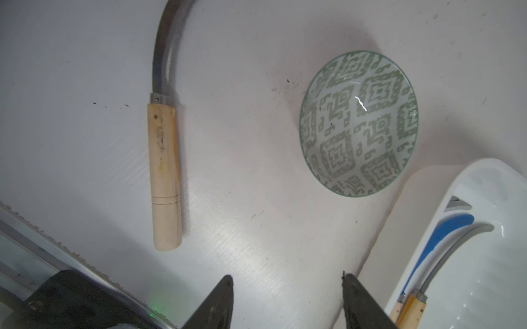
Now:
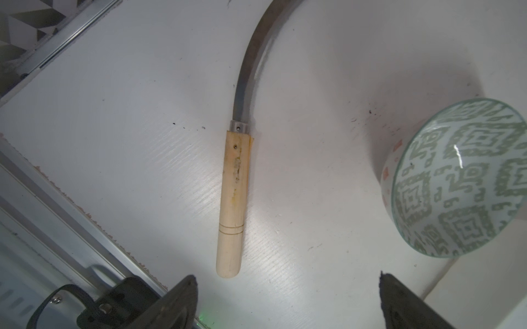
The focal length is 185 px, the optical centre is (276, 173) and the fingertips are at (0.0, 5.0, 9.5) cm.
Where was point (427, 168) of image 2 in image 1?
[346, 127]
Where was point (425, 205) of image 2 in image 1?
[349, 160]
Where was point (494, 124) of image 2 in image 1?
[382, 75]
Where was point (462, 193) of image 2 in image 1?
[377, 145]
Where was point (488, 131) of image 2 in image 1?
[380, 83]
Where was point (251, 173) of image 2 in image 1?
[182, 146]
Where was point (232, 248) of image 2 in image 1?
[166, 219]
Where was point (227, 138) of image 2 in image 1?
[148, 110]
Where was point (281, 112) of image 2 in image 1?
[203, 85]
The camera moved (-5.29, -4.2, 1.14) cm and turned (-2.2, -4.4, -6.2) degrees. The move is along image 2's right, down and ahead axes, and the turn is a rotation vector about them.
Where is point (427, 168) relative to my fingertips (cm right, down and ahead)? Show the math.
Same point in image 1: (346, 127)
Lens distortion: small
Without the rotation = (346, 127) rotated by (2.2, 4.4, 6.2) degrees = (369, 127)
Disparity in x = 369 - 427 = -58 px
Pixels from centre = 369 - 276 = 93 px
Depth = (focal length * move right - pixels from centre * move ahead) / disparity = (185 * (-5.29) - 93 * 1.14) / (-58) = (-978.65 - 106.02) / (-58) = -1084.67 / (-58) = 18.7 cm
Right of the camera = (x - centre x) * depth / focal length = (427 - 276) * 18.7 / 185 = 15.3 cm
Down from the camera = (y - centre y) * depth / focal length = (168 - 173) * 18.7 / 185 = -0.5 cm
Offset = (right, down, depth) - fingertips = (15.3, -0.5, 18.7) - (0.0, 5.0, 9.5) = (15.3, -5.5, 9.2) cm
Is that point where the fingertips would close? no
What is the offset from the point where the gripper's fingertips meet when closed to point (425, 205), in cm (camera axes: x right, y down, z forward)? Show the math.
Same point in image 1: (349, 160)
Lens distortion: small
Without the rotation = (349, 160) rotated by (2.2, 4.4, 6.2) degrees = (368, 161)
Disparity in x = 368 - 425 = -57 px
Pixels from centre = 368 - 276 = 92 px
Depth = (focal length * move right - pixels from centre * move ahead) / disparity = (185 * (-5.29) - 92 * 1.14) / (-57) = (-978.65 - 104.88) / (-57) = -1083.53 / (-57) = 19.0 cm
Right of the camera: about 15.3 cm
Down from the camera: about 3.0 cm
Offset = (right, down, depth) - fingertips = (15.3, 3.0, 19.0) - (0.0, 5.0, 9.5) = (15.3, -2.0, 9.5) cm
Is that point where the fingertips would close? no
